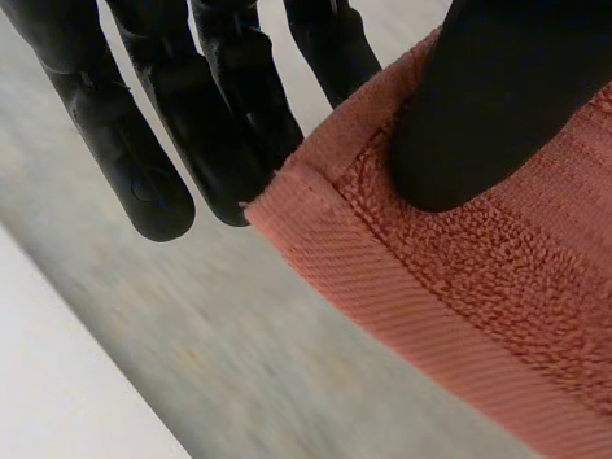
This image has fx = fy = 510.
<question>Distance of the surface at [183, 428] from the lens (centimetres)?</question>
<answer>about 53.4 cm</answer>
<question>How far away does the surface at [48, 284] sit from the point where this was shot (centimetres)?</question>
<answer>about 58.6 cm</answer>
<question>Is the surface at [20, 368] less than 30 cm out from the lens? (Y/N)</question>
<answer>N</answer>
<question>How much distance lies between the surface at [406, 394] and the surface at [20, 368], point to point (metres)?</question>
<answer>about 0.403 m</answer>
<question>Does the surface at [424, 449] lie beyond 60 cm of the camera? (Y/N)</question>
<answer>N</answer>
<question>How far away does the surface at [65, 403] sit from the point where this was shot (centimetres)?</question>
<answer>about 52.6 cm</answer>
